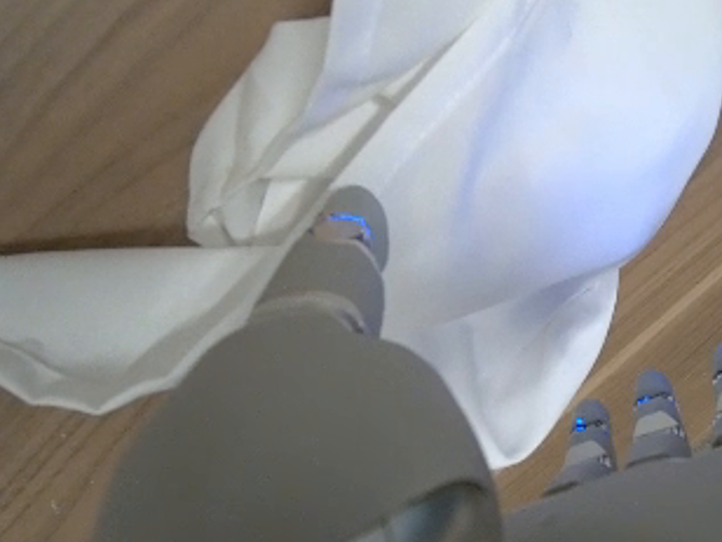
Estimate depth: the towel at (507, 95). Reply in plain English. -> Roughly 16.4 centimeters.
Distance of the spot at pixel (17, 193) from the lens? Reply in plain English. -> Around 22.1 centimeters.
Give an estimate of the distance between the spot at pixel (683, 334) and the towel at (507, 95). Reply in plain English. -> Roughly 26.1 centimeters.
